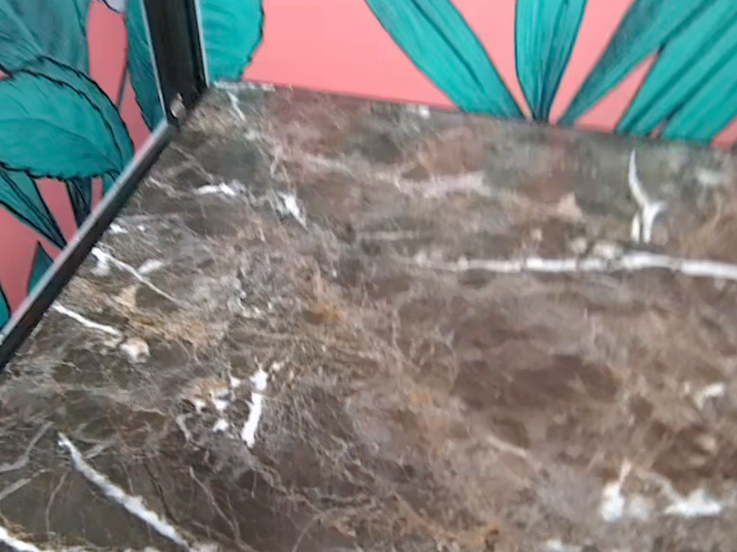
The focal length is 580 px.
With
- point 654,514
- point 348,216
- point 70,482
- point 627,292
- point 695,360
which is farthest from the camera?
point 348,216

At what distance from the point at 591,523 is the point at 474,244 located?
15.2cm

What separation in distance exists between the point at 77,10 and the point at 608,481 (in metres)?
0.382

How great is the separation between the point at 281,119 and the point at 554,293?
0.214 metres

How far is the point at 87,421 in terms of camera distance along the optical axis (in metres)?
0.253

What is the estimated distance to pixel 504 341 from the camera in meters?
0.307

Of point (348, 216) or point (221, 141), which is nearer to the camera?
point (348, 216)

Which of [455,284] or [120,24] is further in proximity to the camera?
[120,24]

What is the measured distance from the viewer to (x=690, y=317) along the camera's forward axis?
32.5cm

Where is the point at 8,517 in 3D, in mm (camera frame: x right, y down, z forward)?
(-154, 98, 217)

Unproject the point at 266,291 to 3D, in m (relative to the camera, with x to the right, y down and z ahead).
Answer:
(-0.057, 0.008, 0.318)

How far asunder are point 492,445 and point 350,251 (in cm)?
12.8

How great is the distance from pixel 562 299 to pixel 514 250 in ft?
0.122

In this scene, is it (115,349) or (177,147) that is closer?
(115,349)

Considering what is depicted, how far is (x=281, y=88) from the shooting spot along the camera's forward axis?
0.451 m

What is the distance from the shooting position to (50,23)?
33.9cm

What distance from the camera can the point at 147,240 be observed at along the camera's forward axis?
1.106 ft

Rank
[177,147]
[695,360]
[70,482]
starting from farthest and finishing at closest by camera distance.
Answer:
[177,147] > [695,360] > [70,482]

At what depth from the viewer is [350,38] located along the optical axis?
1.506 ft

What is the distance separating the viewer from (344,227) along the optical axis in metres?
0.356

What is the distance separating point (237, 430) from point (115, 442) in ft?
0.189

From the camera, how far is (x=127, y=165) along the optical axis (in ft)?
1.460

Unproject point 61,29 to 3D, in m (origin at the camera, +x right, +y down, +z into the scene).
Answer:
(-0.192, -0.146, 0.349)
